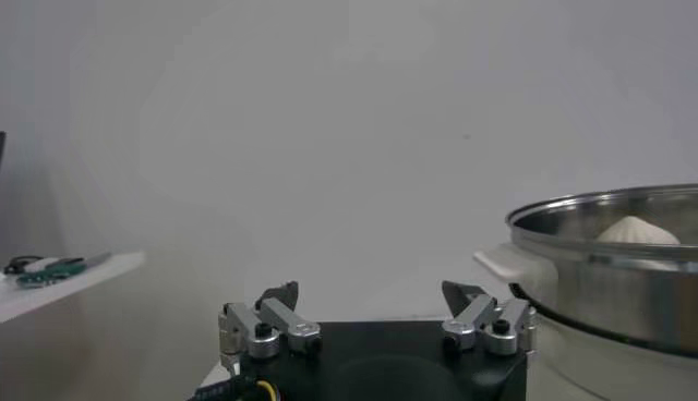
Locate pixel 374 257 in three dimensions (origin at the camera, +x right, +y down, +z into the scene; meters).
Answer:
(0.042, 0.100, 0.671)

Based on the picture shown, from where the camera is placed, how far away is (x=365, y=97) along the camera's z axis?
2.068 ft

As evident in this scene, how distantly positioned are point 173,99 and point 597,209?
0.692 meters

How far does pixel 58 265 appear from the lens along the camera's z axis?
0.486 meters

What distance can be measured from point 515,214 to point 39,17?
0.855 m

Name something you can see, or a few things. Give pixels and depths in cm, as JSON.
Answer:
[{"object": "baozi", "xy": [636, 230], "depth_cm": 37.6}]

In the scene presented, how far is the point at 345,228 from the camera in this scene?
0.665 metres

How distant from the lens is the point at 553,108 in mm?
622

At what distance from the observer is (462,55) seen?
615 millimetres

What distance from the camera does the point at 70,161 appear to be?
2.196ft

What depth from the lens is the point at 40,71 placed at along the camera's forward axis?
64.9cm

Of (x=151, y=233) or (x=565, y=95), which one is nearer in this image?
(x=565, y=95)

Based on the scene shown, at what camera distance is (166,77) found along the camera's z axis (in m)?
0.640

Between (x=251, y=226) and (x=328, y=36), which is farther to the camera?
(x=251, y=226)

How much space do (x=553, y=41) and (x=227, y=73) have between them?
56.9 cm

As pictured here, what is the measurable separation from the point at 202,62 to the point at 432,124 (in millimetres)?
423

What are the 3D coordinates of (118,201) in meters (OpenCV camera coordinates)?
(-0.445, -0.006, 0.676)

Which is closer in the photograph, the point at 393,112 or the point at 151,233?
the point at 393,112
